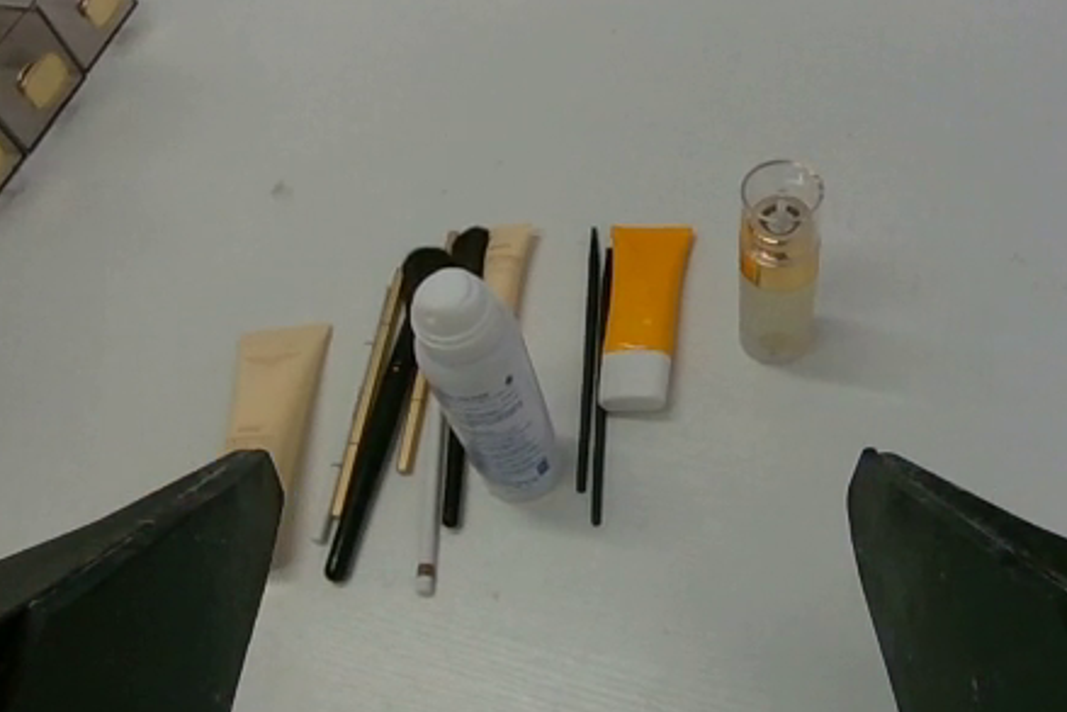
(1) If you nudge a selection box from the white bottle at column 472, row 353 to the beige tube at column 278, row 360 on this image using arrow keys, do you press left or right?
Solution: Left
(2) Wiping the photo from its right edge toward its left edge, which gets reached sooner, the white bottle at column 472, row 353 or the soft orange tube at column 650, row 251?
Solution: The soft orange tube
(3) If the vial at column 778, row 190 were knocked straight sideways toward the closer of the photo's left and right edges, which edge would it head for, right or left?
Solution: Right
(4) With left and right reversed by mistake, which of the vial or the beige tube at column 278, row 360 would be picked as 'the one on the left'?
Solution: The vial
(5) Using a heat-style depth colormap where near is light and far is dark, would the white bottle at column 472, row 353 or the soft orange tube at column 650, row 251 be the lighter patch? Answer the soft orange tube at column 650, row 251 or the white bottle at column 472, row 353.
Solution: The white bottle
